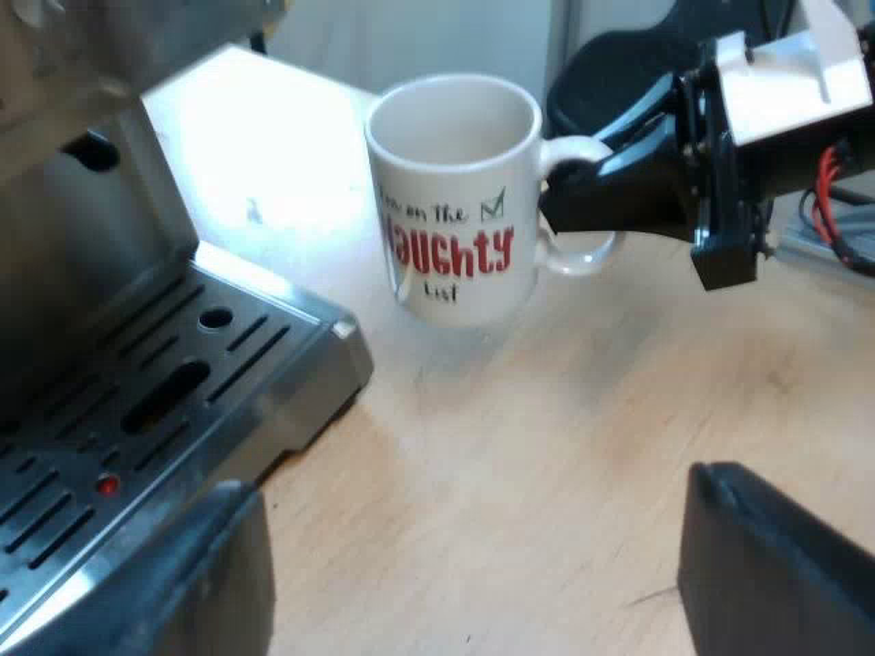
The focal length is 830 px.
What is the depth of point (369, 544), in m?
0.434
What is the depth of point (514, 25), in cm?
131.9
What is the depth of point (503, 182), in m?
0.356
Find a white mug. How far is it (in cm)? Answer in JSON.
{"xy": [451, 197], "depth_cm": 35.6}
